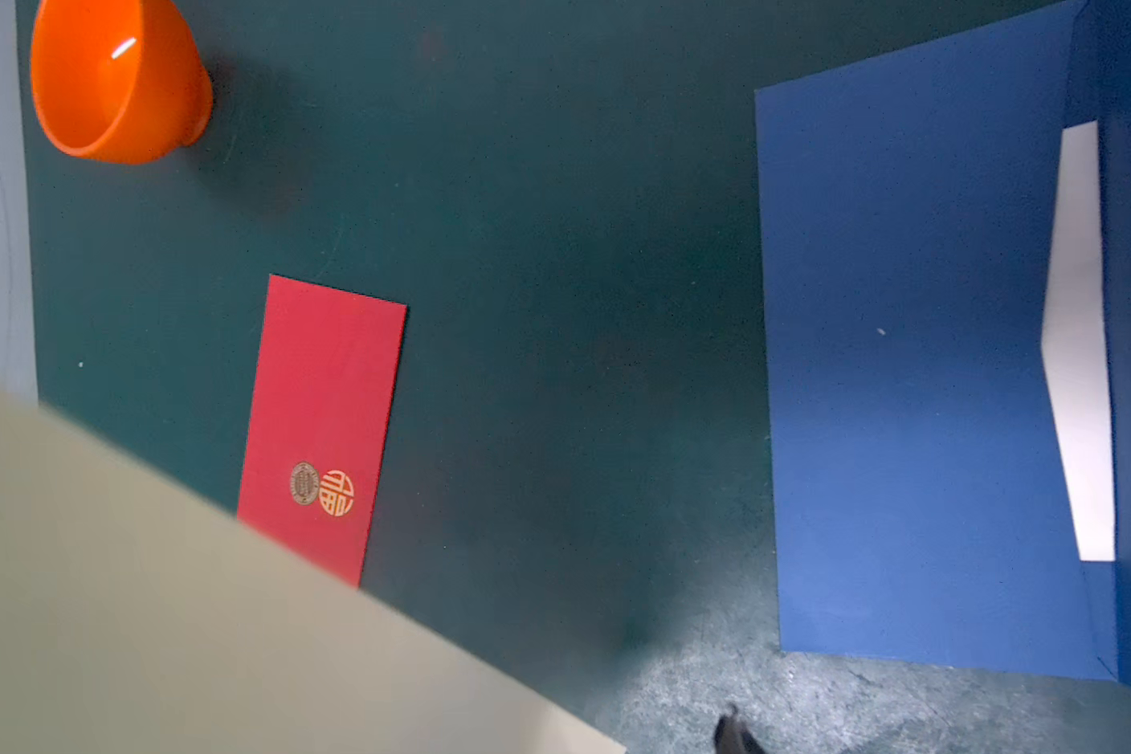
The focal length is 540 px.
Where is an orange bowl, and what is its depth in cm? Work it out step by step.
Position in the image: (98, 55)
Opposite edges: (30, 72), (206, 72)
Apparent size = 206 - 30 = 176 px
True size ≈ 11.0 cm
Depth = focal length × true size / apparent size = 540 × 11.0 / 176 = 33.8 cm
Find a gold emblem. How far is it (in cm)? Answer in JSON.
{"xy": [333, 480], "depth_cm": 32.4}
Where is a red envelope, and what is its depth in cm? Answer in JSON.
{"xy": [328, 356], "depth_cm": 32.3}
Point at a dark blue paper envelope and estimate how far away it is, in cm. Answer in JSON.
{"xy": [928, 557], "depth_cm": 20.4}
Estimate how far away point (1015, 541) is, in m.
0.193
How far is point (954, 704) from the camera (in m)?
0.204
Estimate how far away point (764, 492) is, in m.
0.229
